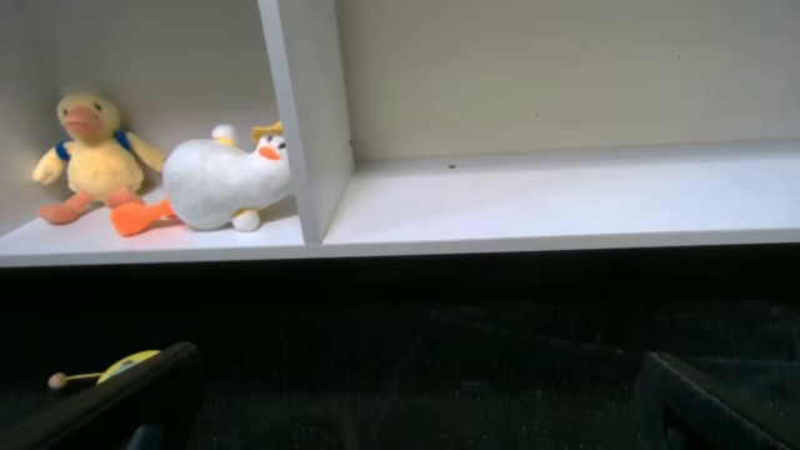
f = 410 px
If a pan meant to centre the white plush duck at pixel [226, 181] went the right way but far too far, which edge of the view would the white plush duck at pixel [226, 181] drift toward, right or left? right
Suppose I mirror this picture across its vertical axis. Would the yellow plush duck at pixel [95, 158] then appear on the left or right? right
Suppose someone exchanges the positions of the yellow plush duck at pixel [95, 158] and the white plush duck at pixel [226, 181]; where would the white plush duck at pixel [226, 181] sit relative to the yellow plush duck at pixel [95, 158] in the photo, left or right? left
